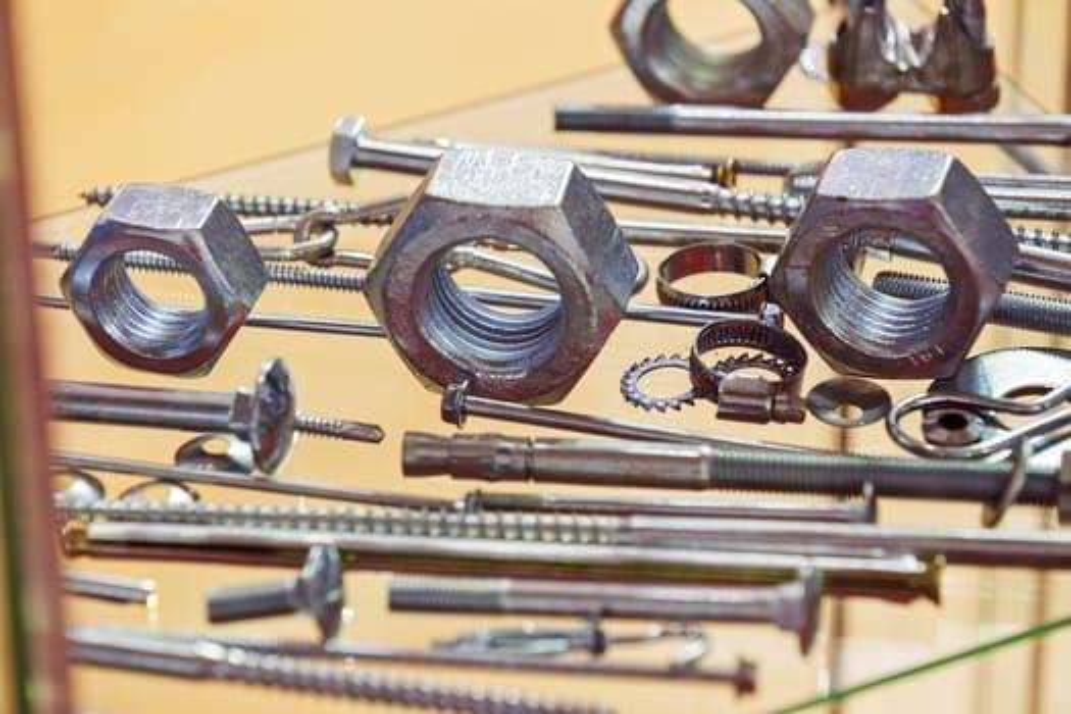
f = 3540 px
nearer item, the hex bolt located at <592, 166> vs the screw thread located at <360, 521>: The screw thread.
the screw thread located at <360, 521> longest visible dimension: 12 cm.
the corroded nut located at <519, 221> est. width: 6 cm.
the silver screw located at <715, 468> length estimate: 15 cm.
